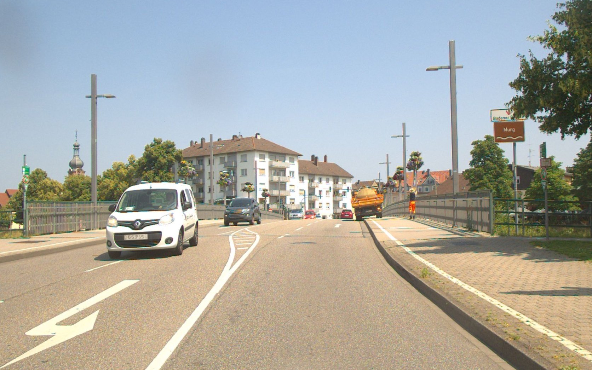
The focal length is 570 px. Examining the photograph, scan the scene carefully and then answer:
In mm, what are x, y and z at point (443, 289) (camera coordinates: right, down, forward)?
(2129, 1439, 8197)

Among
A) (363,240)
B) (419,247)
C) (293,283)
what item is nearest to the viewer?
(293,283)

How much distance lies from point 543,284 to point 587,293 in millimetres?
848

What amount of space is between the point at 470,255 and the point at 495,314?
5.37 m

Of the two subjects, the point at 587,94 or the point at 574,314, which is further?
the point at 587,94

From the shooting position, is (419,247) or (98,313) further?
(419,247)

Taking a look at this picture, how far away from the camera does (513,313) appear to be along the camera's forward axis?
6.37 meters

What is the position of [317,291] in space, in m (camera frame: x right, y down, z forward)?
(0.32, 1.54, 8.67)

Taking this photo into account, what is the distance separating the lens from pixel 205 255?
13505 mm

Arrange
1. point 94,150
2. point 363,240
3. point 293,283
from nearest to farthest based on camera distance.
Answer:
point 293,283 → point 363,240 → point 94,150

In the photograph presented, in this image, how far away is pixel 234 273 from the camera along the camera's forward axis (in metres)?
10.5

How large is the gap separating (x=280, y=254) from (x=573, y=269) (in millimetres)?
6653

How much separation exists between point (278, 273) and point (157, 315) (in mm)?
3743

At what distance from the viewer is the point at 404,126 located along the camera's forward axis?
4460 cm

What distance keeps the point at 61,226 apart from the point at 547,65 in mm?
19229

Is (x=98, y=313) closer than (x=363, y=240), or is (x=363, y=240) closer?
(x=98, y=313)

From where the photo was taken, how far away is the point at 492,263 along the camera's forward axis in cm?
1035

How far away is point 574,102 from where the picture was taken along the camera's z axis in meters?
13.3

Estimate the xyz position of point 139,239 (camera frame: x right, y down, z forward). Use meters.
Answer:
(-3.81, 1.26, 13.94)

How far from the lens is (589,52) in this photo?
1190 centimetres

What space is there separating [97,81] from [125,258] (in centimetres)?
1602

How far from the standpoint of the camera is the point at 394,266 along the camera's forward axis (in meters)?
11.7

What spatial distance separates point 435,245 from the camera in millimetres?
13853
